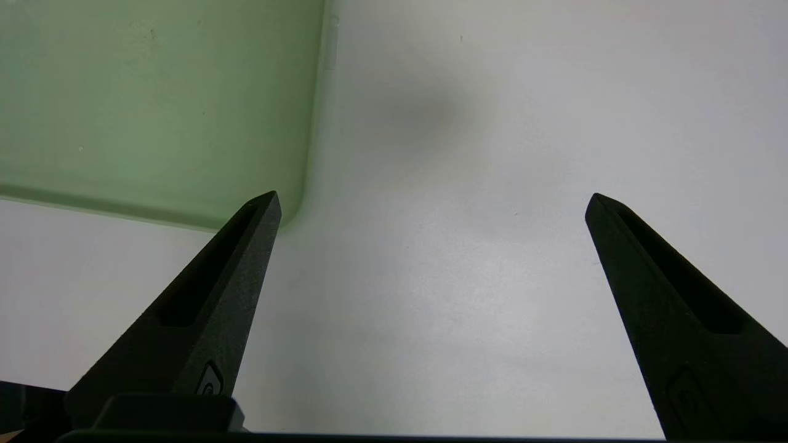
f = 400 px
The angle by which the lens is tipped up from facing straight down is 11 degrees.
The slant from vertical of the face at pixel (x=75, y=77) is 90 degrees.
